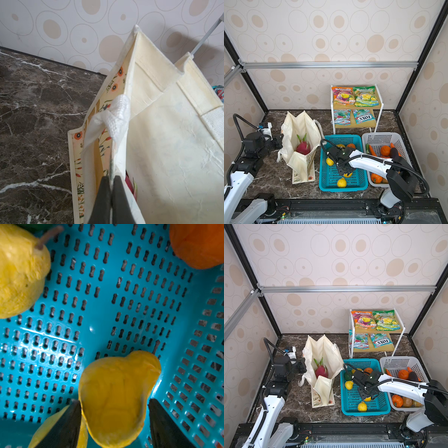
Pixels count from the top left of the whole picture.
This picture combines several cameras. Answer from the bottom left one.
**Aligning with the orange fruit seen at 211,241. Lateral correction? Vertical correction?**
Jog 67 millimetres to the right and 103 millimetres up.

